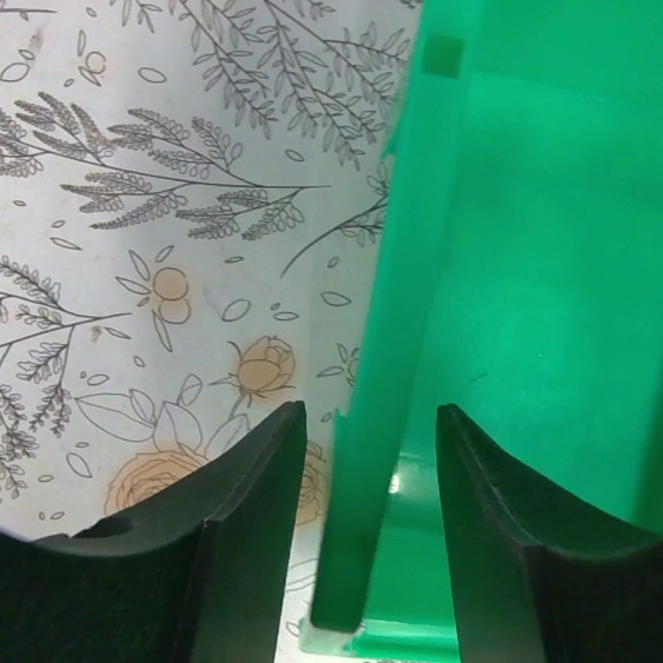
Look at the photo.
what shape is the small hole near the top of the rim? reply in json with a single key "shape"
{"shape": "square"}
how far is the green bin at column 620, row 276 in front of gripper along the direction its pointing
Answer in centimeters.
about 5.2 cm
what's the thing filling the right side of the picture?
it's a green plastic bin.
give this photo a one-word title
gripping
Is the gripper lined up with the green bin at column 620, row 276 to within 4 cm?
no
